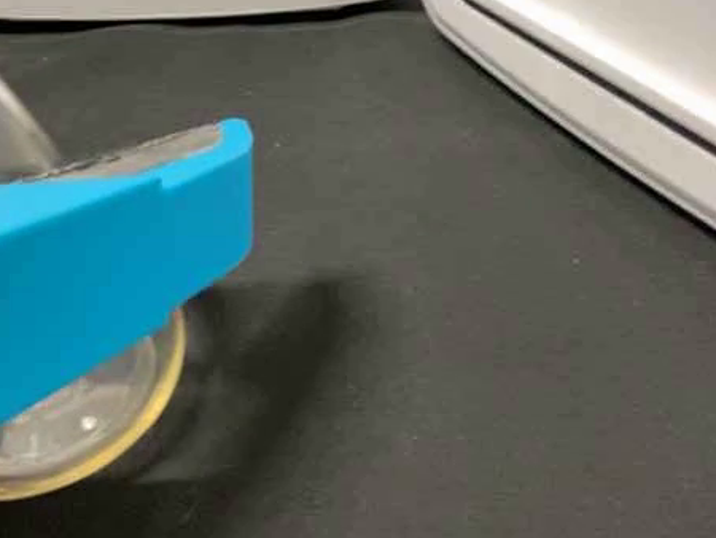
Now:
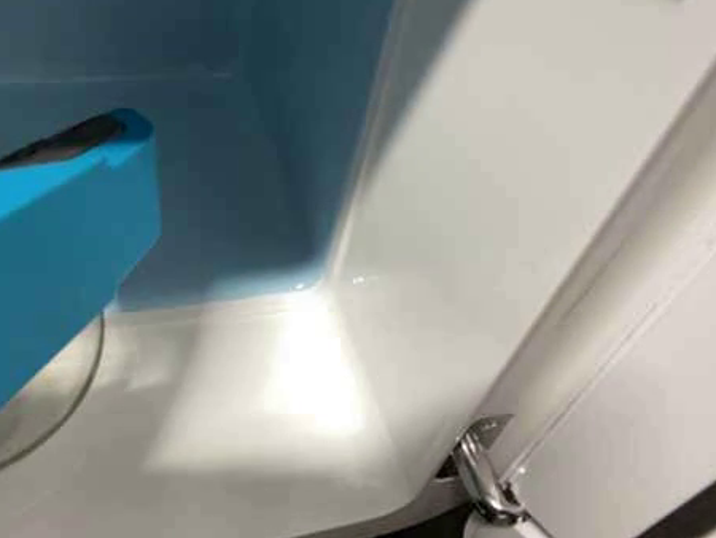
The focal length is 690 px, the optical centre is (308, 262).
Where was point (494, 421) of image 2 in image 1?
out of view
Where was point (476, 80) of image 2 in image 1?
out of view
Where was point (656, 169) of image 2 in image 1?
out of view
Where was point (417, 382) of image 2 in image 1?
out of view
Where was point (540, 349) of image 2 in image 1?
out of view
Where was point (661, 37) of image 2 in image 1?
out of view
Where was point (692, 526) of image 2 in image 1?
out of view
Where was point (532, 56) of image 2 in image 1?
out of view
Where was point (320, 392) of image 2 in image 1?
out of view
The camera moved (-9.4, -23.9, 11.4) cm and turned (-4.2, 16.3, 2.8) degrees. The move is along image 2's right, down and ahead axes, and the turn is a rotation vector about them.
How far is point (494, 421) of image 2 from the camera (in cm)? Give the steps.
In image 1: out of view, so can't triangulate
Depth ≈ 16.9 cm
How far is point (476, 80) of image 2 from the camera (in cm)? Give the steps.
In image 1: out of view, so can't triangulate
Depth ≈ 14.3 cm
